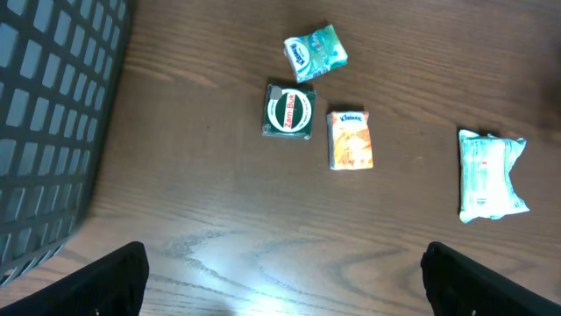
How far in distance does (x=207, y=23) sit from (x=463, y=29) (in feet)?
1.219

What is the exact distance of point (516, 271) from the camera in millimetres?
399

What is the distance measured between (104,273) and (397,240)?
38.2 centimetres

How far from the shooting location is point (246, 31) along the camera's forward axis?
0.387 meters

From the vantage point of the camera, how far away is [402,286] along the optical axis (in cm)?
38.3

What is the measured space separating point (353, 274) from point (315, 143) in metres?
0.182

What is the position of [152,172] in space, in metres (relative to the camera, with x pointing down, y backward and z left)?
(0.018, -0.363, 0.166)

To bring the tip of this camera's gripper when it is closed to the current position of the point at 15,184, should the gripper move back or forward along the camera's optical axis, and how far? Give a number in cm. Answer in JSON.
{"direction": "forward", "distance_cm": 11.7}

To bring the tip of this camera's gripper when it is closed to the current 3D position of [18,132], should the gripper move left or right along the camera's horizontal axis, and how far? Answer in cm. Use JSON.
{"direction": "left", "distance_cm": 19.2}

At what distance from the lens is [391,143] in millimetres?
395

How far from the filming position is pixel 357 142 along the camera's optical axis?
358mm

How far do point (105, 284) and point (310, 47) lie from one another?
0.340 m

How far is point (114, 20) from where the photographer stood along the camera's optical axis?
12.19 inches

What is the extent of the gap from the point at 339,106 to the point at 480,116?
211 millimetres

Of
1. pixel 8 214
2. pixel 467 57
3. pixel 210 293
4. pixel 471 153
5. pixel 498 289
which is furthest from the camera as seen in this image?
pixel 467 57

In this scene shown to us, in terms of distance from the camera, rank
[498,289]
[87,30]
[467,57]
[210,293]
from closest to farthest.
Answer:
1. [498,289]
2. [87,30]
3. [210,293]
4. [467,57]

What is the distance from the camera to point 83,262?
34.9 centimetres

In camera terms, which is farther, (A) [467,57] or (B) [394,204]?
(A) [467,57]

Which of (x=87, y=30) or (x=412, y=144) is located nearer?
(x=87, y=30)

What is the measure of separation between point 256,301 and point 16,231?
0.851 feet

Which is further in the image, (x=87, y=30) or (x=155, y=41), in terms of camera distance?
(x=155, y=41)

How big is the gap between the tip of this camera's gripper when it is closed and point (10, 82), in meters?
0.222

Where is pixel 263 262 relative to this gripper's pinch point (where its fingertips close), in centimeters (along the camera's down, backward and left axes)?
(10.0, -27.4, 2.4)

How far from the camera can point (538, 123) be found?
418 mm

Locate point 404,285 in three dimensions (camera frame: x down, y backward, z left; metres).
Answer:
(0.172, -0.384, -0.165)

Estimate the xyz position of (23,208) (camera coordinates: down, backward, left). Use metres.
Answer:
(0.040, -0.227, 0.209)

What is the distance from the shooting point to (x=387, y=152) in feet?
1.292
